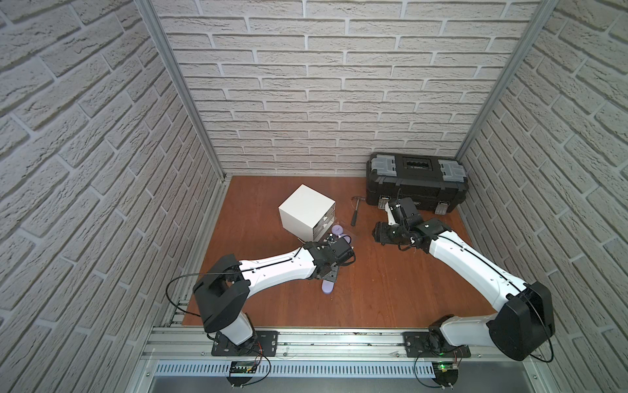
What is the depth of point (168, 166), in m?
0.833
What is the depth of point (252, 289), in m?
0.454
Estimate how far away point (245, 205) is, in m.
1.105
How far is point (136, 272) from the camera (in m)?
0.702
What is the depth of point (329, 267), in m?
0.601
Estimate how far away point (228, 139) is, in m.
1.100
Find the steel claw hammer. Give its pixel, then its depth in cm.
(358, 198), 112.0 cm
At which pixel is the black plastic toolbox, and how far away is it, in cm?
(395, 179), 98.0 cm
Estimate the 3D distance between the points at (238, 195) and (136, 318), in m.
0.596
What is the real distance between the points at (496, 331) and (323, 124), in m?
0.888
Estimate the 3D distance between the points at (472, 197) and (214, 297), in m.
1.097
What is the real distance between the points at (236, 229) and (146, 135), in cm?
47.4
